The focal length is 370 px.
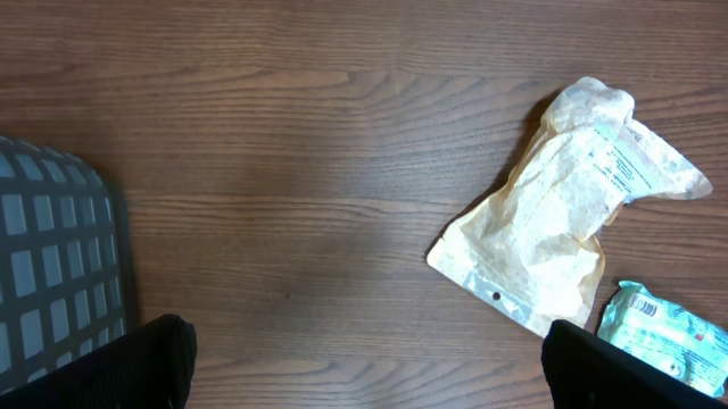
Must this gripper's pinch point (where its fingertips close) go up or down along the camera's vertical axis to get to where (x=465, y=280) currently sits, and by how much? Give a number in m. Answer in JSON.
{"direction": "down", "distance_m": 0.038}

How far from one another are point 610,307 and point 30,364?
1.511 feet

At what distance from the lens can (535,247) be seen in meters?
0.331

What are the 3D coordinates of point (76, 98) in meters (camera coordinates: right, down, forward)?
(-0.281, -0.105, 0.356)

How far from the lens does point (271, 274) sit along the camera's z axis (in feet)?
1.192

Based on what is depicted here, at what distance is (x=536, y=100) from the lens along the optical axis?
36.3cm

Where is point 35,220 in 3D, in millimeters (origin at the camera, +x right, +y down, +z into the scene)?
(-205, 10, 227)

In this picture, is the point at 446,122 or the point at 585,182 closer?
the point at 585,182

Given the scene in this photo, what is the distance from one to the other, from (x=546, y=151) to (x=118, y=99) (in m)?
0.403

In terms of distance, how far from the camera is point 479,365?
36.9 cm

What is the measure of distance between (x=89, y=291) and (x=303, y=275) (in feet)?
0.561

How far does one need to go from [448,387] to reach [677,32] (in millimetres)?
422

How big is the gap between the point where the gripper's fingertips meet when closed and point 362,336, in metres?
0.288

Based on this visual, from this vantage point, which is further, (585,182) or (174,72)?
(174,72)

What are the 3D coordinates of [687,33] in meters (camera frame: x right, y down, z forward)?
(0.320, -0.171, 0.364)

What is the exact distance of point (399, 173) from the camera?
363 millimetres

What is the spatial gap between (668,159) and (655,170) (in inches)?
0.77

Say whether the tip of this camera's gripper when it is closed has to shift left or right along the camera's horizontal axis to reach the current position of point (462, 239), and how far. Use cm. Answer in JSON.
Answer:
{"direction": "right", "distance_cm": 9.3}

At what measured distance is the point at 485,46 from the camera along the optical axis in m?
0.361

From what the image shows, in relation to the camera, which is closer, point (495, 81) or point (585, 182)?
point (585, 182)

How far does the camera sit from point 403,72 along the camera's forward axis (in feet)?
1.182

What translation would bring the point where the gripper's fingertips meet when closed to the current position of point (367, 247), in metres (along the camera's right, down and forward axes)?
(0.003, 0.007, 0.269)

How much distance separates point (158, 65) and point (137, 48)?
27mm

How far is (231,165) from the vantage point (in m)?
0.360

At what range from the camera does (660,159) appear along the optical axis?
0.318m
